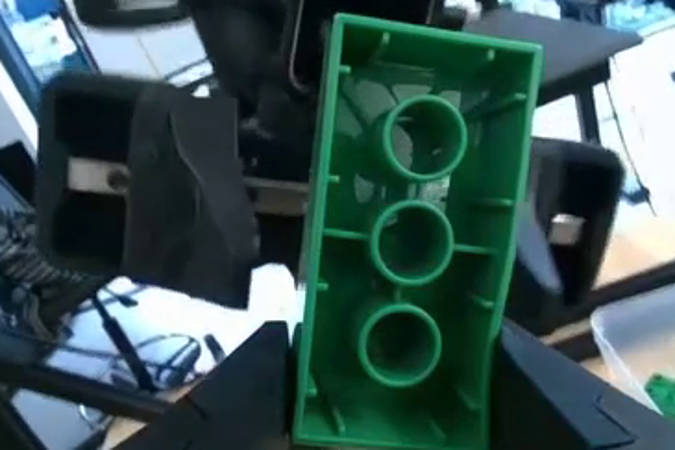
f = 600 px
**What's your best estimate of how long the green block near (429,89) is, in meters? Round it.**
around 0.07 m

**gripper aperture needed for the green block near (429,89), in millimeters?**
around 34 mm

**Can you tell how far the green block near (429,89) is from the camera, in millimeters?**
around 104 mm

